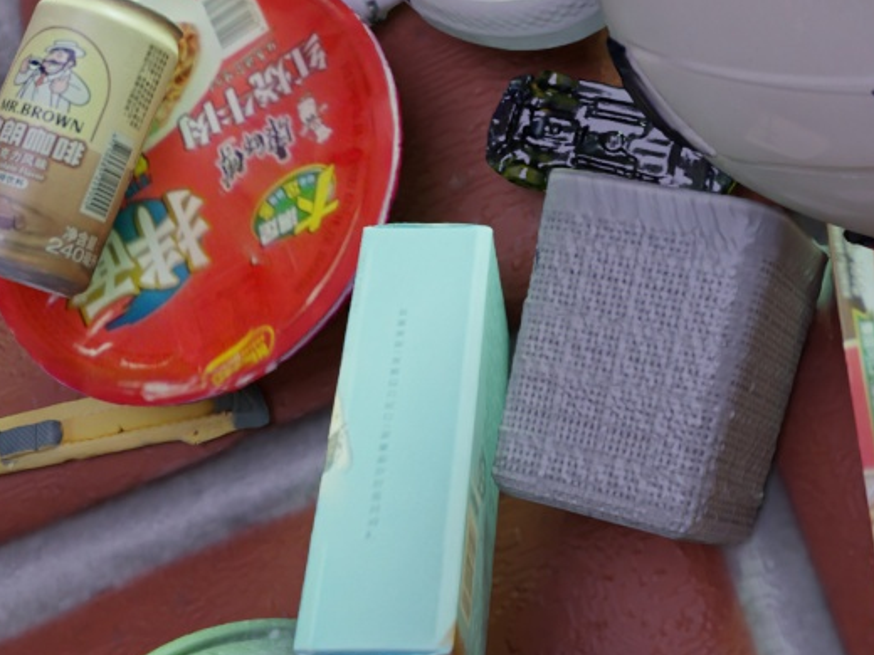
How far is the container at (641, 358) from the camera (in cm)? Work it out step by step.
Endpoints: (691, 191), (626, 528)
Real size: about 12.3 cm
Size in pixels = sqrt((691 - 626)^2 + (528 - 191)^2) = 343 px
Focal length: about 1540 px
Depth = focal length * real size / size in pixels = 1540 * 12.3 / 343 = 55.2 cm
